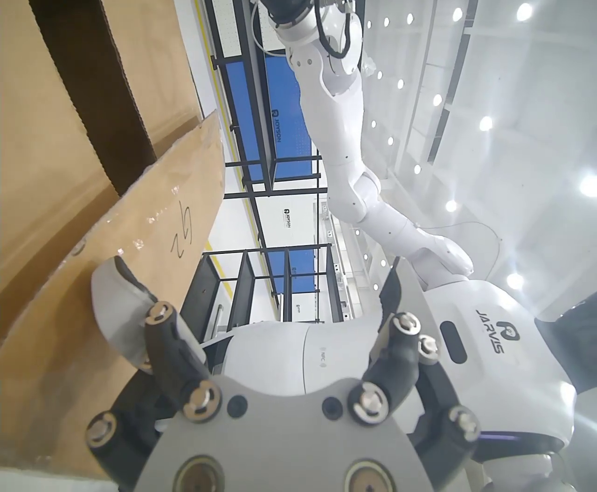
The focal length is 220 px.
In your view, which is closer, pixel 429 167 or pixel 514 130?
pixel 514 130

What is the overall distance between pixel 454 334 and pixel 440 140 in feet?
17.440

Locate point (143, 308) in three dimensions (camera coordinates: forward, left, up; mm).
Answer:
(77, 50, -20)

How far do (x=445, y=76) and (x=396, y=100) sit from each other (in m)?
1.189

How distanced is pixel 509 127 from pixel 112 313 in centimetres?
496.1

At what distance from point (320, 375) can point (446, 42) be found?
5.708 m

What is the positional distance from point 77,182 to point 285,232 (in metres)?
3.672

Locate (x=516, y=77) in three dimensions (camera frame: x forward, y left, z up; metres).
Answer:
(2.824, -3.333, 2.500)

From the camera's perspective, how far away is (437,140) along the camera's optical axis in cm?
427.5

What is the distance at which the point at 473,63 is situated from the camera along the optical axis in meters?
3.310

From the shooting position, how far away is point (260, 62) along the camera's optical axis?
0.908m

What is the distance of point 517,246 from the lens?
10.811 ft

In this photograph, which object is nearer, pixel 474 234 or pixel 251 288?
pixel 251 288

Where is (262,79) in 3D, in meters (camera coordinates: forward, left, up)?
(0.951, 0.099, 0.745)

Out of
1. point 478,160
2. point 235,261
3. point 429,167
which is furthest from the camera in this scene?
point 429,167

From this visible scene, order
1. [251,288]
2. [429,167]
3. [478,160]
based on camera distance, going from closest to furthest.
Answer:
[251,288] → [478,160] → [429,167]

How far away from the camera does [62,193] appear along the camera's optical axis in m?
0.090

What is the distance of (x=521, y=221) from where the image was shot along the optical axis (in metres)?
3.179

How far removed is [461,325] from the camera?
0.350 m

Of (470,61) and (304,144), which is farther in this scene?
(470,61)

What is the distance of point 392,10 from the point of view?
420.1 centimetres

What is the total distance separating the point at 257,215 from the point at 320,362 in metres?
3.150

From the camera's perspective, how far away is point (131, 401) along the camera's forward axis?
0.070m
